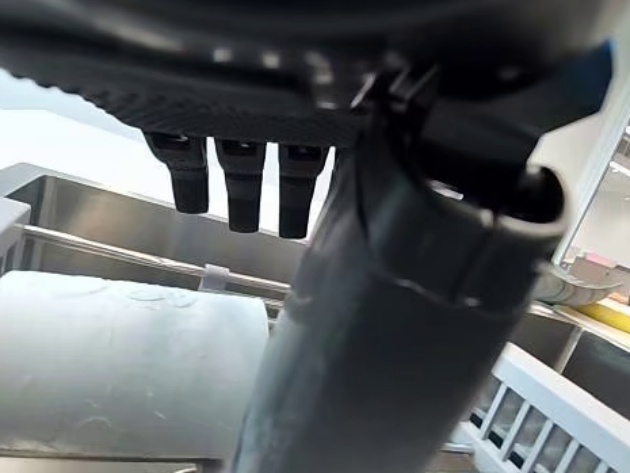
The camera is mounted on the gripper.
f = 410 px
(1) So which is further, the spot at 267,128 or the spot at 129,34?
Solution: the spot at 267,128
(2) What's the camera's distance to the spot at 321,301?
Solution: Its depth is about 6.0 cm.
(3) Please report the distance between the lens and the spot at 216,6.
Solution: Estimated at 4.4 cm.
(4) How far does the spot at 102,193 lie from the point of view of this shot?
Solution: Roughly 37.4 cm.
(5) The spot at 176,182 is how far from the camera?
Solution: 14.8 cm.
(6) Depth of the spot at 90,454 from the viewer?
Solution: Roughly 14.4 cm from the viewpoint.
